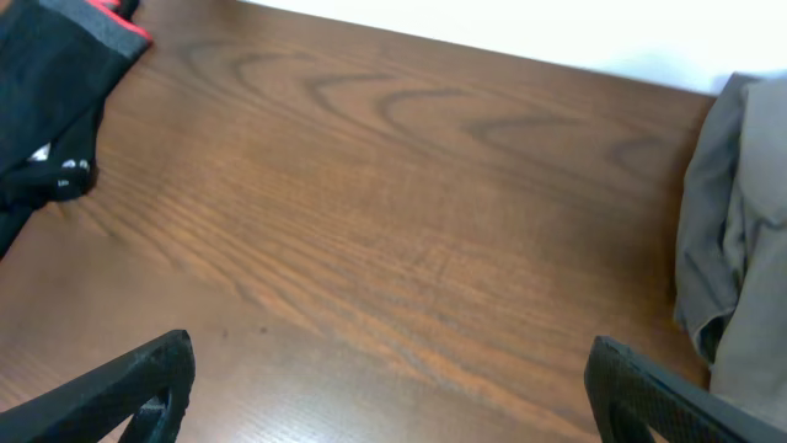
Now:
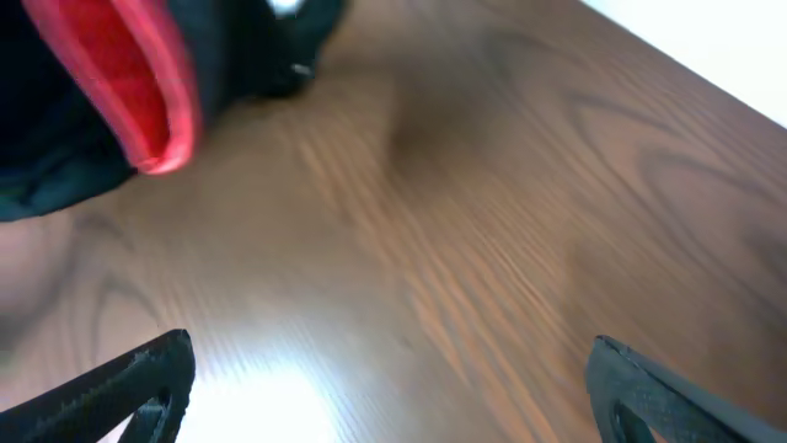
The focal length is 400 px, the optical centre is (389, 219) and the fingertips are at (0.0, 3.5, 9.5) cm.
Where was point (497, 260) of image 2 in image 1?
[305, 232]
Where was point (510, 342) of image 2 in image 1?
[341, 286]
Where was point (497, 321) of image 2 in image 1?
[325, 277]
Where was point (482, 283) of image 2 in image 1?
[302, 254]
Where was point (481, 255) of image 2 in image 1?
[292, 234]
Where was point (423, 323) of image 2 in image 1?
[269, 308]
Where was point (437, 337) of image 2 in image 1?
[285, 313]
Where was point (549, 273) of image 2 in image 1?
[352, 225]
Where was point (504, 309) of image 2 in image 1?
[326, 265]
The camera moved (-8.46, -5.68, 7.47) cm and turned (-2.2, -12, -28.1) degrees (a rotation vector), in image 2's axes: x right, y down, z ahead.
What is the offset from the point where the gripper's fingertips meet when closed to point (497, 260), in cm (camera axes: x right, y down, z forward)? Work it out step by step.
Match in image 1: (305, 232)
Lens distortion: small
With the camera's turn undone = (305, 232) rotated by (2.2, 12, 28.1) degrees = (394, 197)
Disparity in x = 394 - 497 = -103 px
Pixels from centre = 394 - 389 = 5 px
Depth = (focal length · move right - pixels from centre · move ahead) / disparity = (400 · (-8.46) - 5 · 7.47) / (-103) = (-3384 - 37.35) / (-103) = -3421.35 / (-103) = 33.2 cm
Right of the camera = (x - centre x) · depth / focal length = (497 - 389) · 33.2 / 400 = 9.0 cm
Down from the camera = (y - centre y) · depth / focal length = (260 - 219) · 33.2 / 400 = 3.4 cm
Offset = (right, down, depth) - fingertips = (9.0, 3.4, 33.2) - (0.0, 3.5, 9.5) = (9.0, -0.1, 23.7) cm
Would closing now pinch that exact spot? no
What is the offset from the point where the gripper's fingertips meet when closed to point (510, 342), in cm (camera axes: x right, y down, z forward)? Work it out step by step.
Match in image 1: (341, 286)
Lens distortion: small
With the camera's turn undone = (341, 286) rotated by (2.2, 12, 28.1) degrees = (400, 260)
Disparity in x = 400 - 510 = -110 px
Pixels from centre = 400 - 389 = 11 px
Depth = (focal length · move right - pixels from centre · move ahead) / disparity = (400 · (-8.46) - 11 · 7.47) / (-110) = (-3384 - 82.17) / (-110) = -3466.17 / (-110) = 31.5 cm
Right of the camera = (x - centre x) · depth / focal length = (510 - 389) · 31.5 / 400 = 9.5 cm
Down from the camera = (y - centre y) · depth / focal length = (342 - 219) · 31.5 / 400 = 9.7 cm
Offset = (right, down, depth) - fingertips = (9.5, 9.7, 31.5) - (0.0, 3.5, 9.5) = (9.5, 6.2, 22.0) cm
Would closing now pinch that exact spot? no
